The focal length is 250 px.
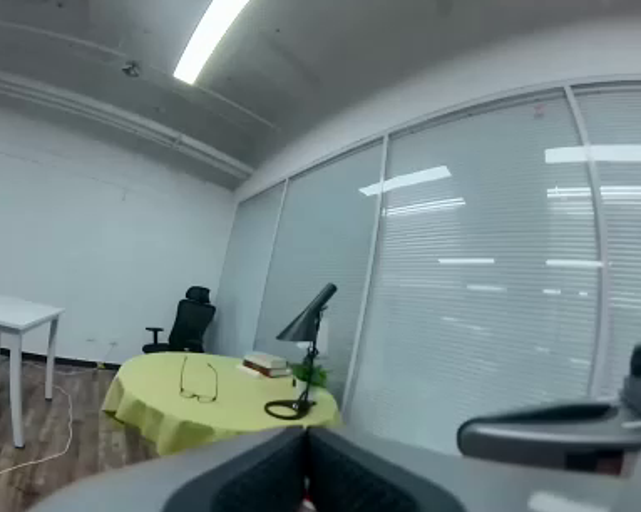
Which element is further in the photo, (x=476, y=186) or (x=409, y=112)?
(x=409, y=112)

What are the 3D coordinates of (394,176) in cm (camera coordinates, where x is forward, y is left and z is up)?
(154.1, -45.2, 49.5)

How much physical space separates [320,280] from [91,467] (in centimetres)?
184.0

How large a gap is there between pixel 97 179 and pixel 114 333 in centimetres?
179.1

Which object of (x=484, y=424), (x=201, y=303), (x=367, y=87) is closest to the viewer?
(x=484, y=424)

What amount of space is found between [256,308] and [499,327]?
72.77 inches

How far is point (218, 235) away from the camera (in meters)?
3.23

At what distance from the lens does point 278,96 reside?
9.674 ft

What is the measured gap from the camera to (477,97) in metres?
1.26

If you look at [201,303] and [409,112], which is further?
[201,303]

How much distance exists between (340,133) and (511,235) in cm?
156.0

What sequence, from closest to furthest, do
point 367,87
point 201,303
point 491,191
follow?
point 491,191, point 367,87, point 201,303

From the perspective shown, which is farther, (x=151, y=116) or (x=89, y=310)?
(x=151, y=116)

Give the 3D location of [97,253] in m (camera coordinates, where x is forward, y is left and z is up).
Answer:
(2.209, 2.439, 0.118)

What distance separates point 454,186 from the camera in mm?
1246

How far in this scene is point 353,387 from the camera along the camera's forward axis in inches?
49.87

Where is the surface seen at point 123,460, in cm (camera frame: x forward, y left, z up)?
(90.7, 115.1, -116.4)

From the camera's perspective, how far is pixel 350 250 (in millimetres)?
1607

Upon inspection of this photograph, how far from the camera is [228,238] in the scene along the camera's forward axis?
10.946ft

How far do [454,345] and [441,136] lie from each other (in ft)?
3.79

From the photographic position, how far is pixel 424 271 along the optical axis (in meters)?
1.23

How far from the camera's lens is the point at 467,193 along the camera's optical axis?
1.19 metres

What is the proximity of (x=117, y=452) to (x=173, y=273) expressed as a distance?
214.3 cm
